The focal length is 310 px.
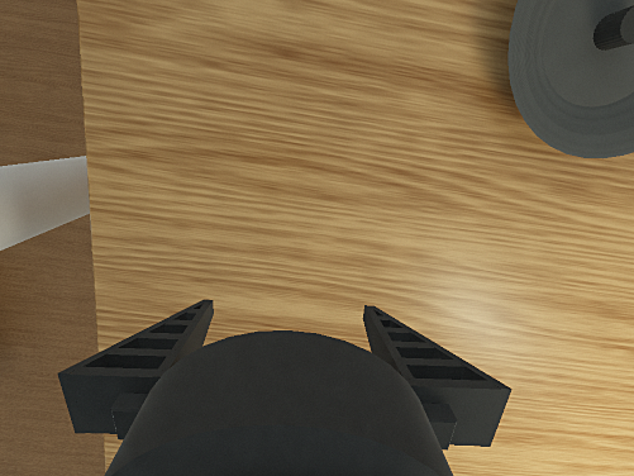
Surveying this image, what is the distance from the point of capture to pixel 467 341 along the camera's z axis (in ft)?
1.081

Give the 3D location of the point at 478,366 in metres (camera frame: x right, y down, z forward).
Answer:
(0.170, 0.136, 0.342)

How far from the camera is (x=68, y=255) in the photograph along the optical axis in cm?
97.6

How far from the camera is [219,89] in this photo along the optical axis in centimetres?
22.9

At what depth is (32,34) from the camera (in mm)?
773

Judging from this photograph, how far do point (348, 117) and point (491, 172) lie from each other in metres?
0.131

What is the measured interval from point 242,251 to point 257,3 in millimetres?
188

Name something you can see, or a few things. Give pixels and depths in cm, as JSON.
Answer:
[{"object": "cap", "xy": [624, 27], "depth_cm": 22.4}, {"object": "plate", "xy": [618, 81], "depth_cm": 25.5}]

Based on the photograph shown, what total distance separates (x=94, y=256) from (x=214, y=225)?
113 mm

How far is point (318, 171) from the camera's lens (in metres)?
0.257

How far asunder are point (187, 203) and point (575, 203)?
33.7 centimetres

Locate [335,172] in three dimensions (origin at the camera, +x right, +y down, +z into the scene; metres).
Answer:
(0.014, -0.054, 0.259)

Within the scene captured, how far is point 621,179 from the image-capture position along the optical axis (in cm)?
28.7

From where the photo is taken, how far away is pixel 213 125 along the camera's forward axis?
23.6 cm

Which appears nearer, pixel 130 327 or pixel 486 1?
pixel 486 1

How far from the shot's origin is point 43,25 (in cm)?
77.0
